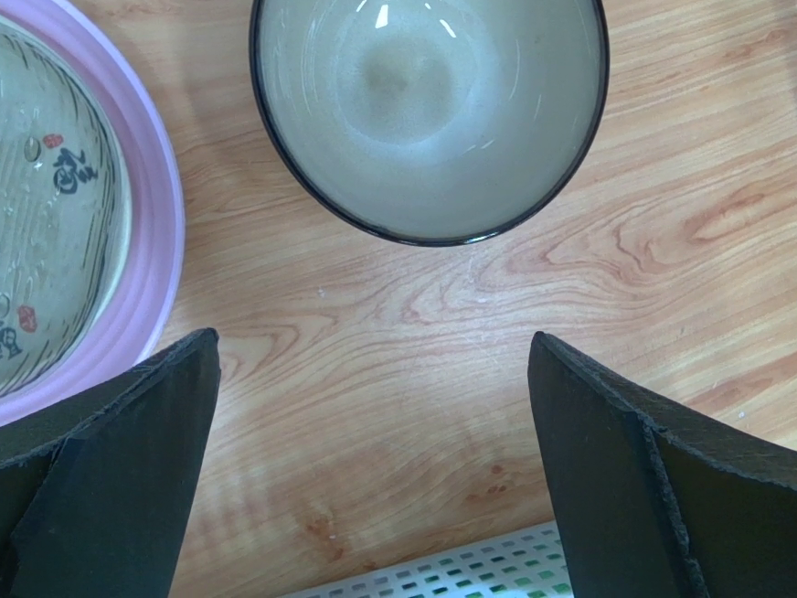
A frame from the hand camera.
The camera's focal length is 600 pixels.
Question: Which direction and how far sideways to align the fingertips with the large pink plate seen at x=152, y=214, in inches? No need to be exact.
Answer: About 3in left, I think.

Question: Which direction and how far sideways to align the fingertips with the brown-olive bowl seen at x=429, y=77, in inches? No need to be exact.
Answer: About 1in right, I think.

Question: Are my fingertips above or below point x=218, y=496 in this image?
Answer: In the image, the fingertips are above point x=218, y=496.

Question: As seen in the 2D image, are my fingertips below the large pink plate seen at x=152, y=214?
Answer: Yes.

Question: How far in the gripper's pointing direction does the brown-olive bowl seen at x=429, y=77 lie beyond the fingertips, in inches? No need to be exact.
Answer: 6in along the approach axis.

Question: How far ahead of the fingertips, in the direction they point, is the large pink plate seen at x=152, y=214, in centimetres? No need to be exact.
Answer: It's 8cm.

